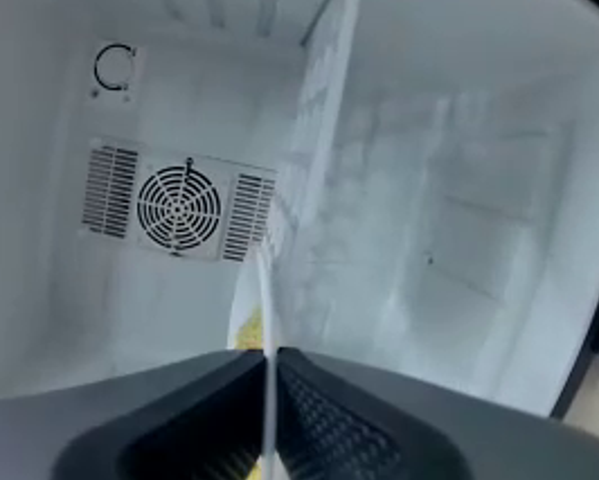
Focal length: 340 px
If I'm looking through this camera, how far away is point (442, 34)? (Unit: inches) 7.9
how far behind point (190, 377), depth-wise, is point (406, 350)? (Unit: inches) 10.3
Say the depth of point (266, 19). (Unit: inches) 9.1
What depth does the camera see point (584, 228) at? (Unit: inches) 7.1
Report the depth value at point (199, 210). (Unit: inches) 12.6
Distance of point (408, 59) from the lens? (Unit: inches) 10.1
